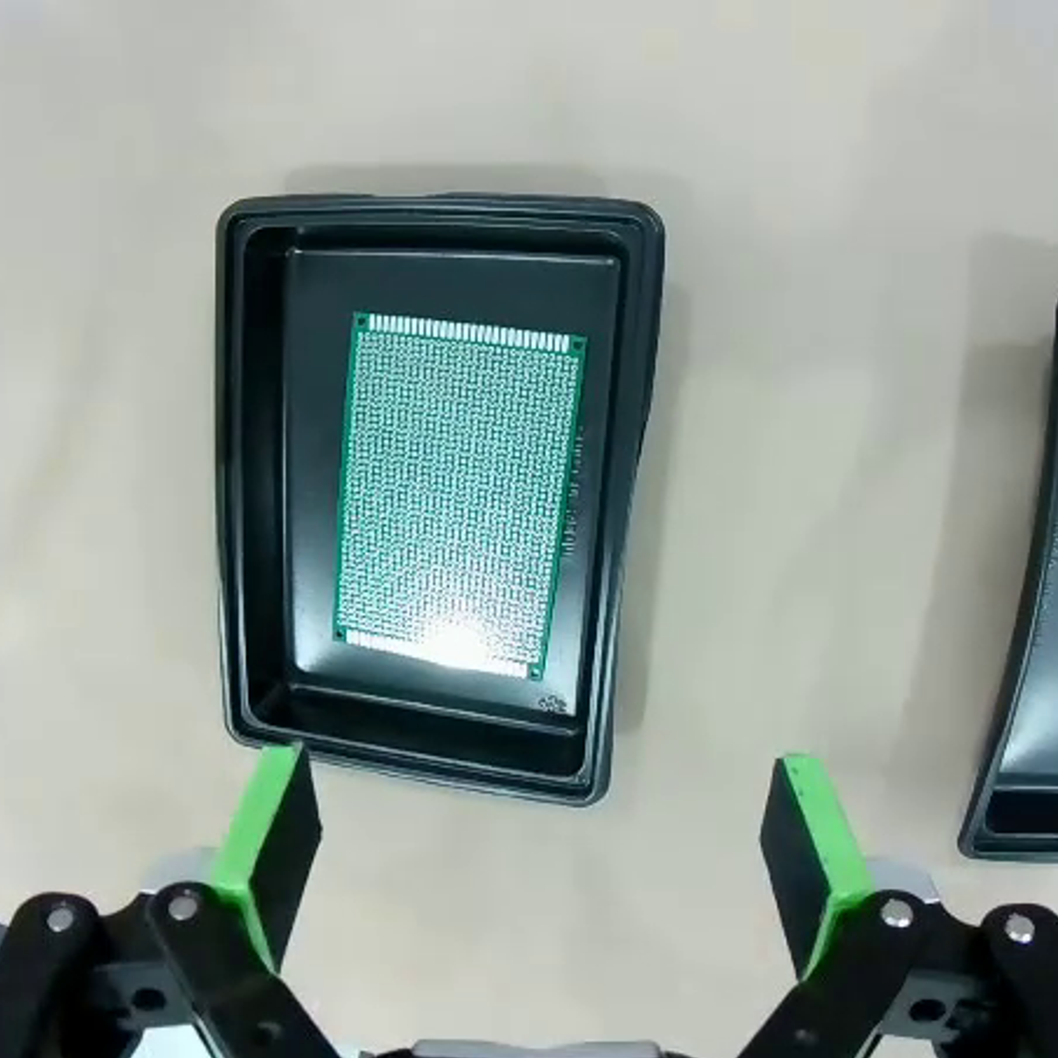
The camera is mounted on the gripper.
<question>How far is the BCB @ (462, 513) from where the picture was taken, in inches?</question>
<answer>11.2 inches</answer>
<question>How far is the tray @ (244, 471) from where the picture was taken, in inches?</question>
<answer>10.6 inches</answer>
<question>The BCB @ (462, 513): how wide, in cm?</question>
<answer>8.2 centimetres</answer>
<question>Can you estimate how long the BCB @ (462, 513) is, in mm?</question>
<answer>120 millimetres</answer>
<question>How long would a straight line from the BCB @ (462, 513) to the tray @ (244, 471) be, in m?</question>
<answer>0.075 metres</answer>
